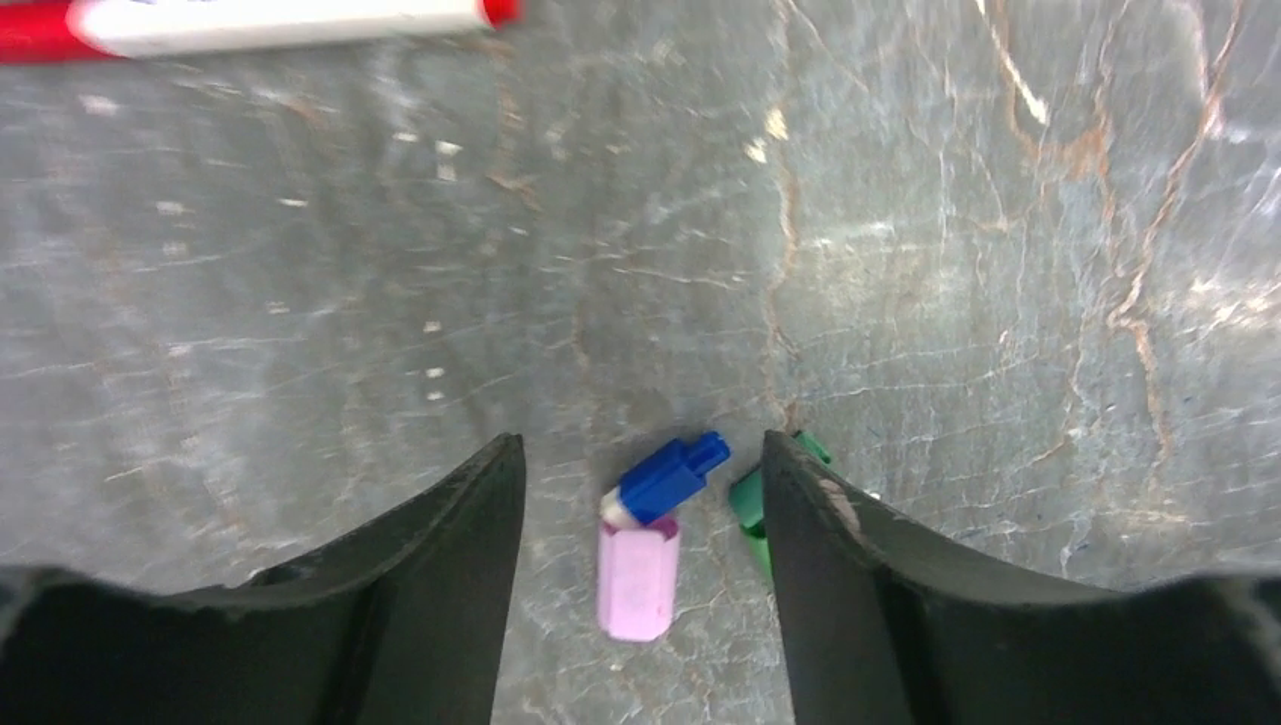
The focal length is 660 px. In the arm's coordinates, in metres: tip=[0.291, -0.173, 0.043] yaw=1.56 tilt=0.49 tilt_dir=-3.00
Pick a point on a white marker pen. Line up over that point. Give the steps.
White marker pen: at (171, 33)
Spot straight below the gripper: (653, 384)
Offset right in the picture ≈ -0.101 m
Offset up in the picture ≈ 0.087 m
Picture right, in the arm's axes = (cos(yaw), sin(yaw)) = (cos(1.56), sin(1.56)) = (0.011, 1.000)
Picture up, in the arm's axes = (-sin(yaw), cos(yaw)) = (-1.000, 0.011)
Move = offset right * picture right + offset up * picture up = -0.101 * (0.011, 1.000) + 0.087 * (-1.000, 0.011) = (-0.088, -0.100) m
Target = tip + move = (0.291, -0.173) + (-0.088, -0.100) = (0.203, -0.273) m
Length of the move = sqrt((-0.088)^2 + (-0.100)^2) = 0.133 m
Lined up before moving (within 0.02 m)? 0.133 >= 0.02, so no
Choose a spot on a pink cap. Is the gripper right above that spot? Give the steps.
Pink cap: at (638, 550)
Spot straight below the gripper: (653, 384)
Offset right in the picture ≈ -0.004 m
Offset up in the picture ≈ -0.045 m
Picture right, in the arm's axes = (cos(yaw), sin(yaw)) = (cos(1.56), sin(1.56)) = (0.011, 1.000)
Picture up, in the arm's axes = (-sin(yaw), cos(yaw)) = (-1.000, 0.011)
Move = offset right * picture right + offset up * picture up = -0.004 * (0.011, 1.000) + (-0.045) * (-1.000, 0.011) = (0.045, -0.004) m
Target = tip + move = (0.291, -0.173) + (0.045, -0.004) = (0.336, -0.177) m
Length of the move = sqrt(0.045^2 + (-0.004)^2) = 0.045 m
Lined up (within 0.02 m)? 0.045 >= 0.02, so no
